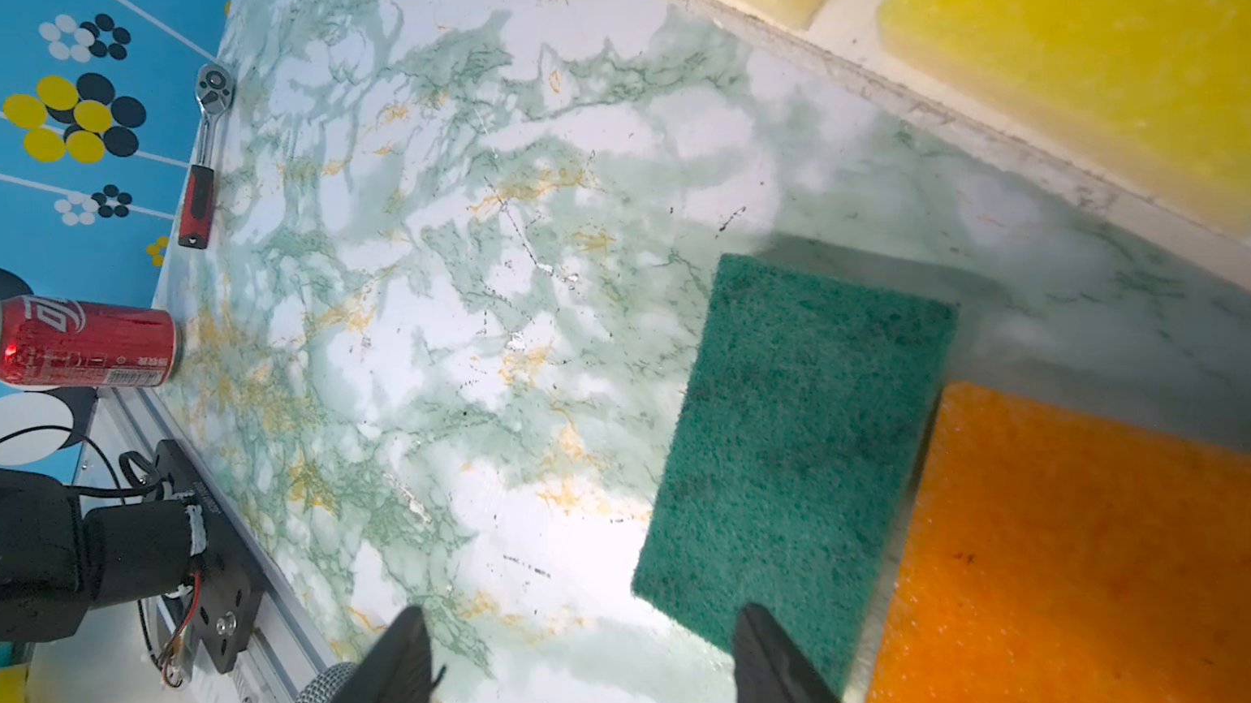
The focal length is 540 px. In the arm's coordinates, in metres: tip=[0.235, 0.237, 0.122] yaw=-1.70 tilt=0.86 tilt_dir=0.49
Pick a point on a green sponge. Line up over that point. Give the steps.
Green sponge: at (814, 382)
Going straight down, the gripper lands at: (742, 544)
Error right in the picture ≈ 0.026 m
Error up in the picture ≈ 0.046 m
Picture right, in the arm's axes = (cos(yaw), sin(yaw)) = (cos(-1.70), sin(-1.70)) = (-0.129, -0.992)
Picture up, in the arm's axes = (-sin(yaw), cos(yaw)) = (0.992, -0.129)
Move = error right × picture right + error up × picture up = 0.026 × (-0.129, -0.992) + 0.046 × (0.992, -0.129) = (0.042, -0.032) m
New position = tip + move = (0.235, 0.237) + (0.042, -0.032) = (0.277, 0.205) m
Distance to move = √(0.042² + (-0.032)²) = 0.053 m
Lined up before the move (within 0.02 m)? 0.053 ≥ 0.02, so no
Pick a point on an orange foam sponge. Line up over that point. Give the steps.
Orange foam sponge: at (1101, 609)
Going straight down, the gripper lands at: (742, 544)
Error right in the picture ≈ 0.083 m
Error up in the picture ≈ -0.005 m
Picture right, in the arm's axes = (cos(yaw), sin(yaw)) = (cos(-1.70), sin(-1.70)) = (-0.129, -0.992)
Picture up, in the arm's axes = (-sin(yaw), cos(yaw)) = (0.992, -0.129)
Move = error right × picture right + error up × picture up = 0.083 × (-0.129, -0.992) + (-0.005) × (0.992, -0.129) = (-0.016, -0.082) m
New position = tip + move = (0.235, 0.237) + (-0.016, -0.082) = (0.219, 0.155) m
Distance to move = √((-0.016)² + (-0.082)²) = 0.084 m
Lined up before the move (within 0.02 m)? 0.084 ≥ 0.02, so no
